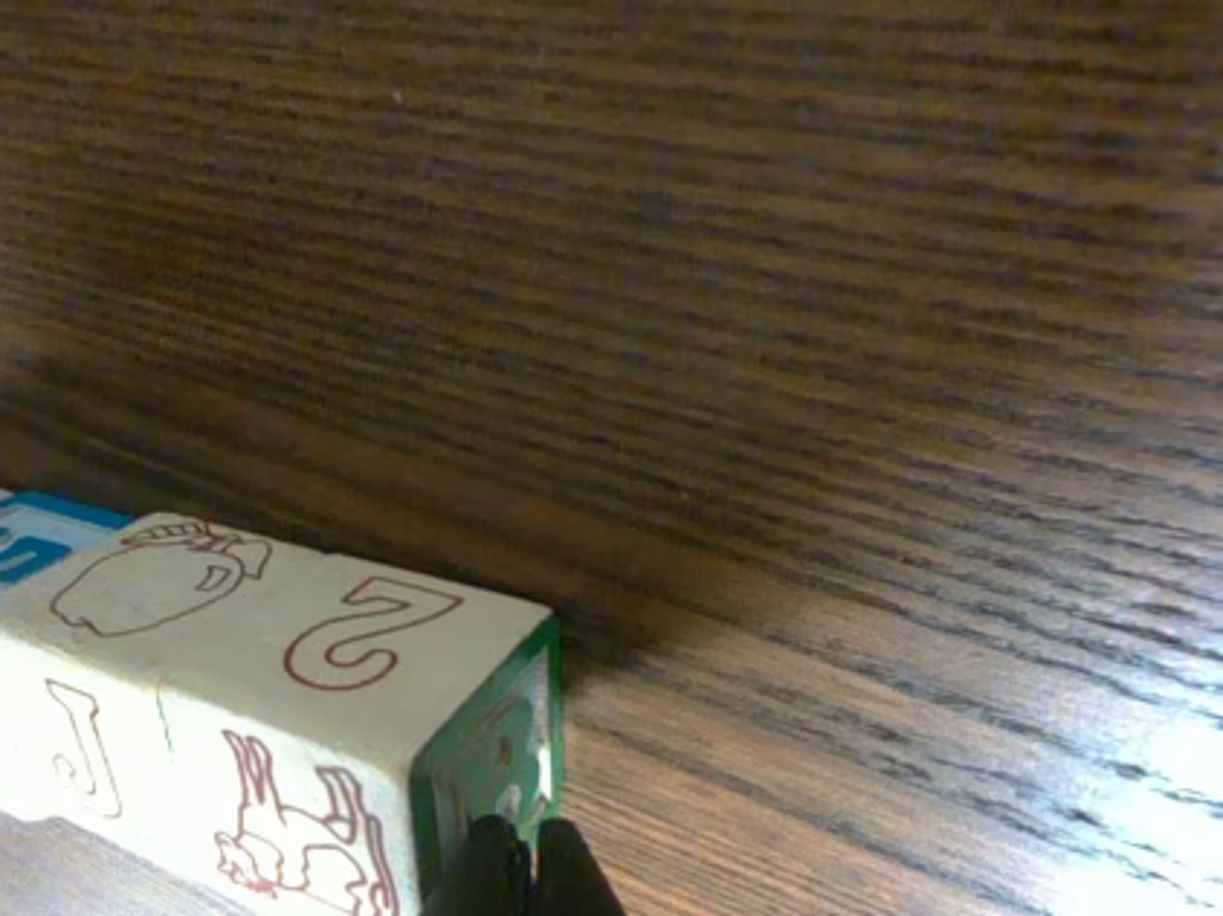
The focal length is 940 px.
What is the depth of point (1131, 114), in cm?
6.3
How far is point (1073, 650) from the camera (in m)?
0.079
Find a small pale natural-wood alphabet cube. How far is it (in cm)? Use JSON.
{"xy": [285, 700], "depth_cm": 9.1}
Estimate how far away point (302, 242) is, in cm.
10.0
